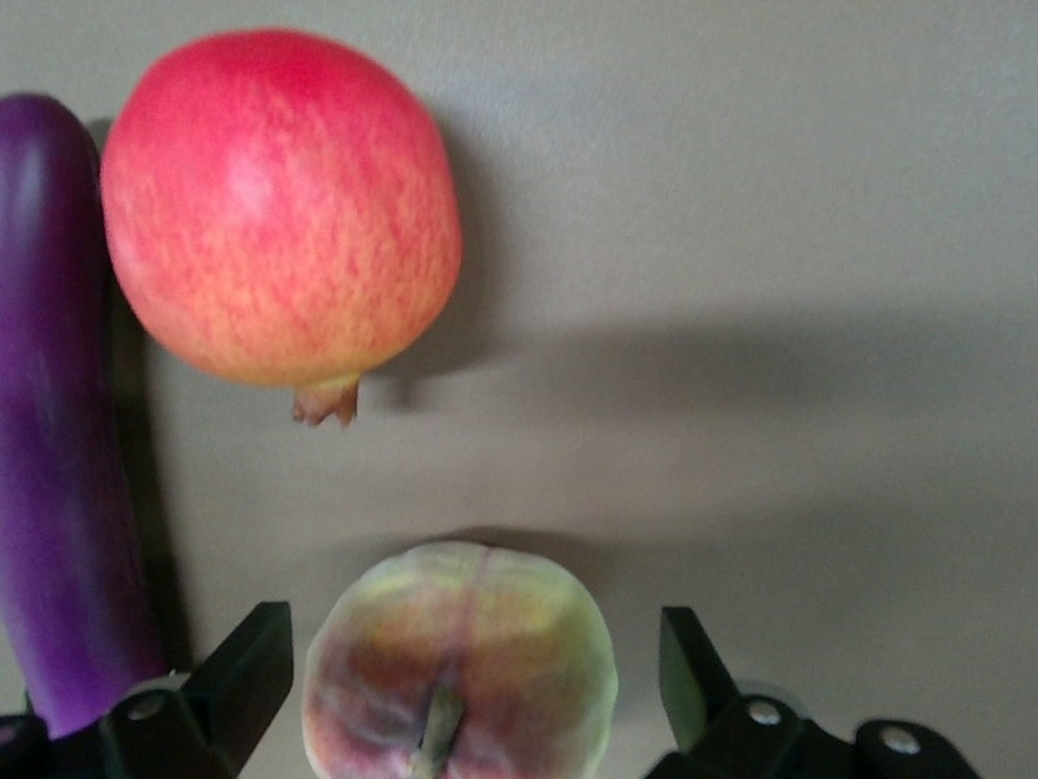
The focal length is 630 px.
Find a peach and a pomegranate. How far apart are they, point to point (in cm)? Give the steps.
Peach: at (459, 664), depth ≈ 14.8 cm
Pomegranate: at (283, 226), depth ≈ 11.3 cm
Offset in the image plane ≈ 9.9 cm
Depth offset = 14.8 - 11.3 = 3.5 cm
Straight-line distance = sqrt(offset in the image plane^2 + depth offset^2) = sqrt(9.9^2 + 3.5^2) = 10.5 cm
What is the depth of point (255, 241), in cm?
11.3
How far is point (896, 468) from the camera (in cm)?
18.0
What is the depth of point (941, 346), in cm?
17.2
